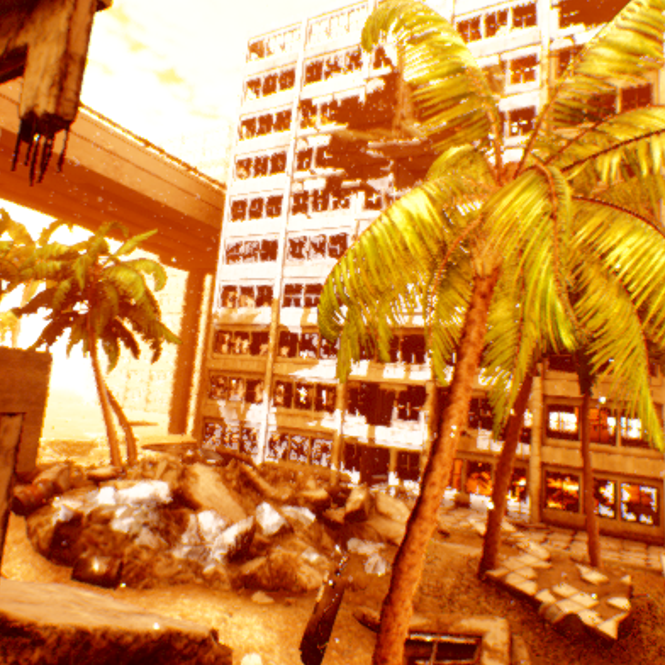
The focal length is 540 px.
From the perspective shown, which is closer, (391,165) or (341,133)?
(341,133)

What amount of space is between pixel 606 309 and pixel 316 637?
6343 millimetres

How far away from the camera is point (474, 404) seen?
35.7m

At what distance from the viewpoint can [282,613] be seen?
397 inches

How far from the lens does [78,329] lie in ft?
93.2

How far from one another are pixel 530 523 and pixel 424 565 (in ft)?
30.6

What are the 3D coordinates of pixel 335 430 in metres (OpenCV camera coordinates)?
(0.02, 5.30, 30.37)

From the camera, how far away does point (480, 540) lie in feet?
69.0

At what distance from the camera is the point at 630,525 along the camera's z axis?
24.0 meters

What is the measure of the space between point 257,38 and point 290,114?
21.0 ft

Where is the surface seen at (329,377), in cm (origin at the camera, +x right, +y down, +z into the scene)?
(-27, 248, 3118)

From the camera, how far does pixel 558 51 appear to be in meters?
28.0

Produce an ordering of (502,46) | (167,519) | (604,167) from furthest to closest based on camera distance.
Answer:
(502,46)
(167,519)
(604,167)

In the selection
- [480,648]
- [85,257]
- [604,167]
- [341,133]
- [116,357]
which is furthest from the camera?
[341,133]

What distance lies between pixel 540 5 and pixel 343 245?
56.9 ft

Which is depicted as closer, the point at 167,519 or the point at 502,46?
the point at 167,519

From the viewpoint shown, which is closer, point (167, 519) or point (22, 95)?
point (22, 95)

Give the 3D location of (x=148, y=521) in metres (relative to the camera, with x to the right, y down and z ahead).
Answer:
(-4.22, 4.27, 12.26)

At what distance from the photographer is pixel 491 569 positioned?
15.5 meters

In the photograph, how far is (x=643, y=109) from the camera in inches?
250

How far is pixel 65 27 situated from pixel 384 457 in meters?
34.3

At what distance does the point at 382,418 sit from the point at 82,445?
21340 mm

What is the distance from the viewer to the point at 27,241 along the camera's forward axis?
3547 cm
